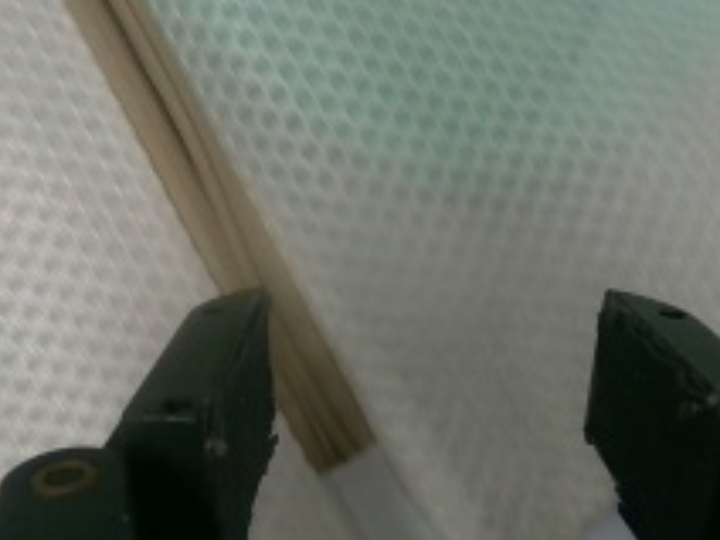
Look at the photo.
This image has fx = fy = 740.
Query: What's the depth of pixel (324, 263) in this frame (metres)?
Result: 0.139 m, roughly.
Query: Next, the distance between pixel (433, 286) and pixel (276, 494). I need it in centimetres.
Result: Somewhere around 4.8 cm.
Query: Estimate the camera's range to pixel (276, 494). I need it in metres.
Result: Maybe 0.126 m.
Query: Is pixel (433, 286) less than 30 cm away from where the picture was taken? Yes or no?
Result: yes
